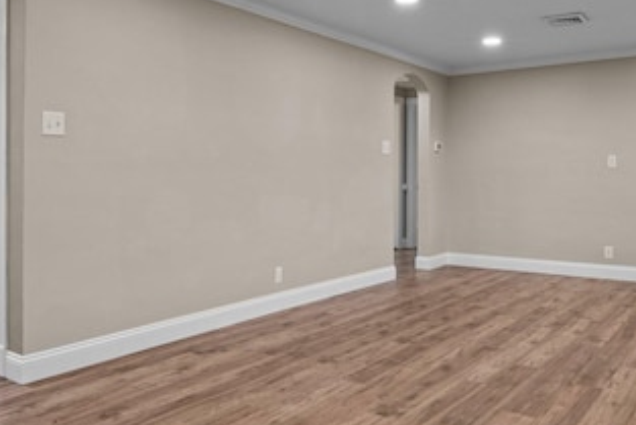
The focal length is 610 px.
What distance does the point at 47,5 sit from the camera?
3361 millimetres

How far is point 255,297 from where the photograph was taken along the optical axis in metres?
4.85

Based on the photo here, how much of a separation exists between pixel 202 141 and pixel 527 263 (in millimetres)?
4459

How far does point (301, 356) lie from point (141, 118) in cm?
182

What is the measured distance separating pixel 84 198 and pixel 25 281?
57 cm

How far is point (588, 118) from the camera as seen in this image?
6.69 m

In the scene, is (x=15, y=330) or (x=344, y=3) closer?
(x=15, y=330)

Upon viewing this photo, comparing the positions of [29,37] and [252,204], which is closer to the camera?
[29,37]

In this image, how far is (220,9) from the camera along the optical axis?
4414 mm

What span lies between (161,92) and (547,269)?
4.96 meters

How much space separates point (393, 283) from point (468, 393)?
3166 mm

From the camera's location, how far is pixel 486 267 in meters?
7.39

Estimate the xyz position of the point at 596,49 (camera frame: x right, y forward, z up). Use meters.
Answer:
(2.95, 6.39, 1.74)

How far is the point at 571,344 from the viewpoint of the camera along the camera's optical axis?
4143 millimetres

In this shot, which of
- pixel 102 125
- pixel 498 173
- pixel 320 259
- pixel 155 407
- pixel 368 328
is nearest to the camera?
pixel 155 407

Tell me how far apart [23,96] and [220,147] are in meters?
1.48

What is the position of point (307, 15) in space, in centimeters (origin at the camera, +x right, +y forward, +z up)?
(-9, 505, 167)

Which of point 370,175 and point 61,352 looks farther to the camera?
point 370,175

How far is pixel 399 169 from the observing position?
30.7 feet

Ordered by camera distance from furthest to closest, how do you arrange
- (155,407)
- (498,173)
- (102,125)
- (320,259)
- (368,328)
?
(498,173) → (320,259) → (368,328) → (102,125) → (155,407)

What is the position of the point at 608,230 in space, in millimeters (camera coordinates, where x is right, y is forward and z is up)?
(3149, 6654, -184)

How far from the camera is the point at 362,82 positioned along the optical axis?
603cm

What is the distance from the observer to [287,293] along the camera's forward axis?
516cm
